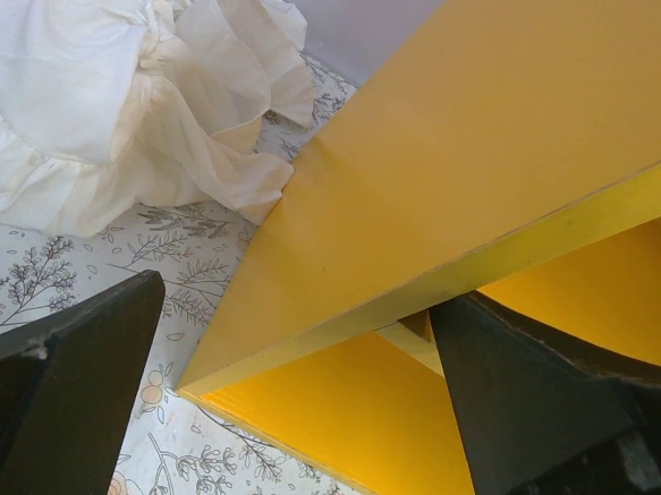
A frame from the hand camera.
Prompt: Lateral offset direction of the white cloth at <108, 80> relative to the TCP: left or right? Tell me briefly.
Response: My answer: left.

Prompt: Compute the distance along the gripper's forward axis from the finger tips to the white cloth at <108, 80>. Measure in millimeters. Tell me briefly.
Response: About 130 mm.

